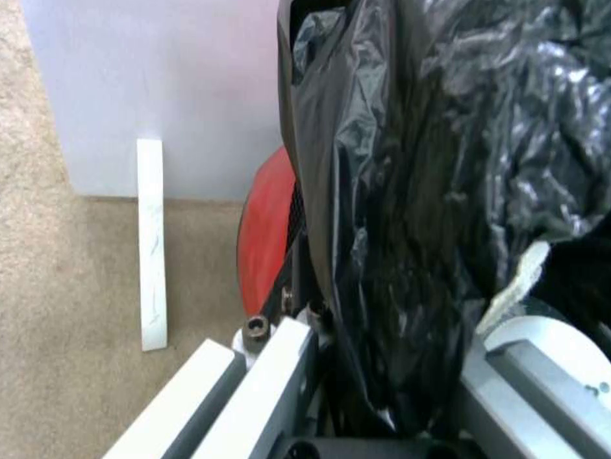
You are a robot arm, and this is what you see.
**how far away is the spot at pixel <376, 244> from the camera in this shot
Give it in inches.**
About 2.9 inches.

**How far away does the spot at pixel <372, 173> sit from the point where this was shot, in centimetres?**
That's 7.3 centimetres.

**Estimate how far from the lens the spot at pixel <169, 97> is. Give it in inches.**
I'd estimate 12.0 inches.

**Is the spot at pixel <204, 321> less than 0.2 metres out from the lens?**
no

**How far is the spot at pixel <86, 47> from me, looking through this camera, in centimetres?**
25.6 centimetres.

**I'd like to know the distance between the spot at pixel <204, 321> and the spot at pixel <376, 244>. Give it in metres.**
It's about 0.358 metres.

